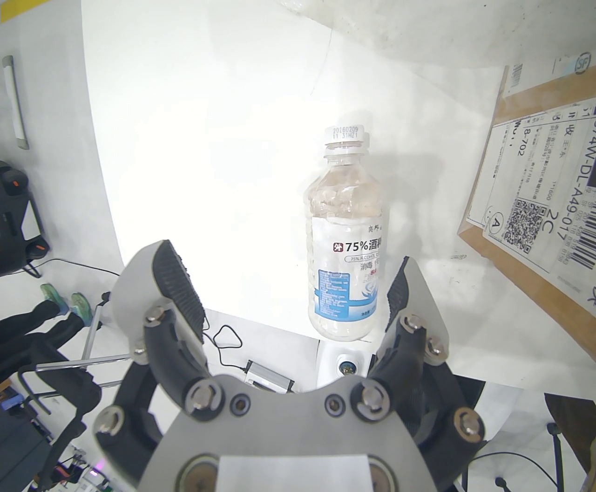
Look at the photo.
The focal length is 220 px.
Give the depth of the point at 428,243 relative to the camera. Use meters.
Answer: It's roughly 0.210m from the lens.
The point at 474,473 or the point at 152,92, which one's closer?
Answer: The point at 152,92 is closer to the camera.
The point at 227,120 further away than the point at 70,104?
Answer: No
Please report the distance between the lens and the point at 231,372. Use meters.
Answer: Maybe 1.247m.
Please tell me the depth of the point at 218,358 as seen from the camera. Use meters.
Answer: It's roughly 1.262m from the lens.
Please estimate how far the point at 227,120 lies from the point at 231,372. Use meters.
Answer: Approximately 1.356m.
